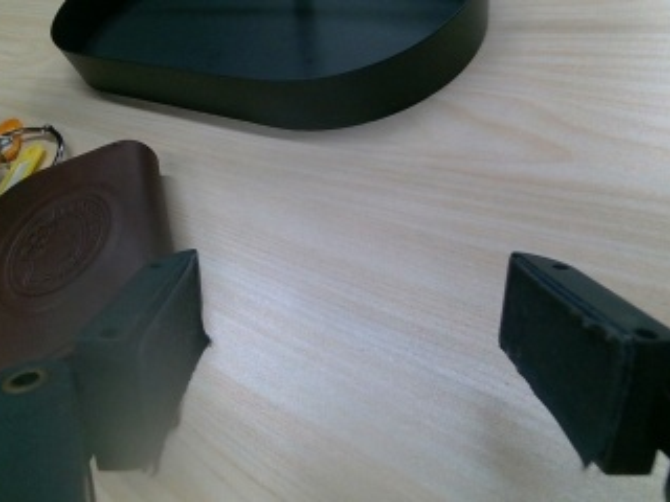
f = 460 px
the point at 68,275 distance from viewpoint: 16.4cm
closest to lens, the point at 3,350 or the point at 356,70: the point at 3,350
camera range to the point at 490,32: 22.8cm
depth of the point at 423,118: 20.6cm
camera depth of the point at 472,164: 18.5cm
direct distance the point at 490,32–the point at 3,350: 25.1cm
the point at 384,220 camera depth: 18.0cm
